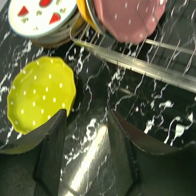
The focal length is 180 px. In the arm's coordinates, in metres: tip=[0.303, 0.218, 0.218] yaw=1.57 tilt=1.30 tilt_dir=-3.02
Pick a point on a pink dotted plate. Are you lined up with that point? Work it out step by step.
Pink dotted plate: at (129, 8)
Going straight down, the gripper lands at: (131, 140)
Offset right in the picture ≈ 0.037 m
Offset up in the picture ≈ 0.205 m
Picture right, in the arm's axes = (cos(yaw), sin(yaw)) = (cos(1.57), sin(1.57)) = (0.001, 1.000)
Picture up, in the arm's axes = (-sin(yaw), cos(yaw)) = (-1.000, 0.001)
Move = offset right * picture right + offset up * picture up = 0.037 * (0.001, 1.000) + 0.205 * (-1.000, 0.001) = (-0.205, 0.037) m
New position = tip + move = (0.303, 0.218) + (-0.205, 0.037) = (0.098, 0.255) m
Distance to move = sqrt((-0.205)^2 + 0.037^2) = 0.208 m
Lined up (within 0.02 m)? 0.208 >= 0.02, so no
